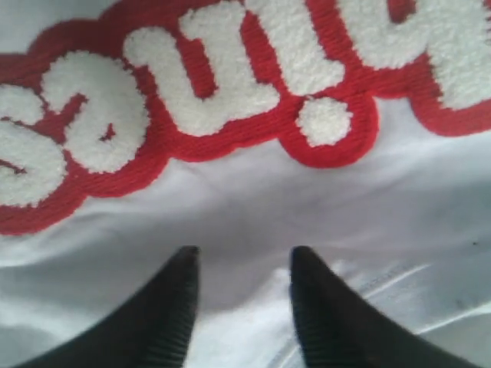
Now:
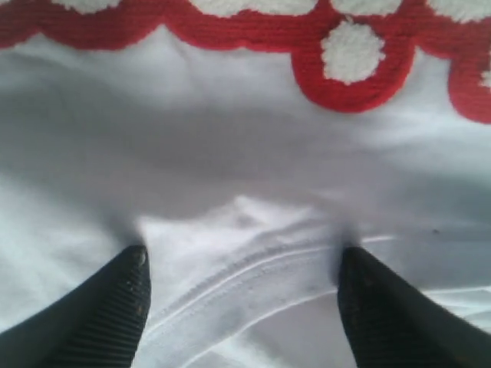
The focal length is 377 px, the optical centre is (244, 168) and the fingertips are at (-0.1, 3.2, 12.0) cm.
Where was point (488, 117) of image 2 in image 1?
[463, 130]
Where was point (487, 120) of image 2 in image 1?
[464, 133]
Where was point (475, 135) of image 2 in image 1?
[463, 146]
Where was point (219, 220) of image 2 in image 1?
[267, 295]
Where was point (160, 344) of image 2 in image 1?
out of view
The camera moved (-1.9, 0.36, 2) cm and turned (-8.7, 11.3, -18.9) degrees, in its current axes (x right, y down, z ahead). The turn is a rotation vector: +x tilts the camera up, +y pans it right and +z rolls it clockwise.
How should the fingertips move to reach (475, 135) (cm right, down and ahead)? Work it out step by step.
Same point in image 1: (463, 146)
Lens distortion: small
Without the rotation = (463, 146) rotated by (8.7, -11.3, 18.9) degrees = (380, 148)
Disparity in x = 380 - 475 = -95 px
Pixels from centre = 380 - 244 = 136 px
Depth = (focal length * move right - pixels from centre * move ahead) / disparity = (377 * (-1.9) - 136 * 2) / (-95) = (-716.3 - 272) / (-95) = -988.3 / (-95) = 10.4 cm
Right of the camera = (x - centre x) * depth / focal length = (475 - 244) * 10.4 / 377 = 6.4 cm
Down from the camera = (y - centre y) * depth / focal length = (135 - 168) * 10.4 / 377 = -0.9 cm
Offset = (right, down, depth) - fingertips = (6.4, -0.9, 10.4) - (-0.1, 3.2, 12.0) = (6.5, -4.1, -1.6) cm
Between the fingers? no
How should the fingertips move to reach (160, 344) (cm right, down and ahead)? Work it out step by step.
Same point in image 1: out of view, so can't triangulate
Depth ~ 13.1 cm
Right of the camera = (x - centre x) * depth / focal length = (160 - 244) * 13.1 / 377 = -2.9 cm
Down from the camera = (y - centre y) * depth / focal length = (344 - 168) * 13.1 / 377 = 6.1 cm
Offset = (right, down, depth) - fingertips = (-2.9, 6.1, 13.1) - (-0.1, 3.2, 12.0) = (-2.8, 2.9, 1.1) cm
Between the fingers? no
